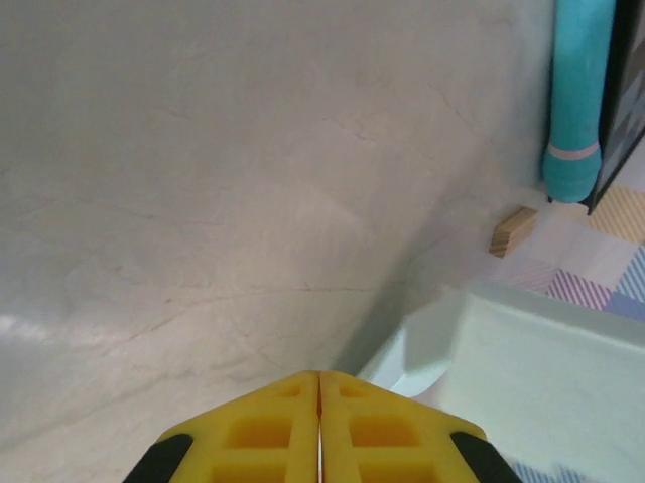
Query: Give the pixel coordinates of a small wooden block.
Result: (x=512, y=230)
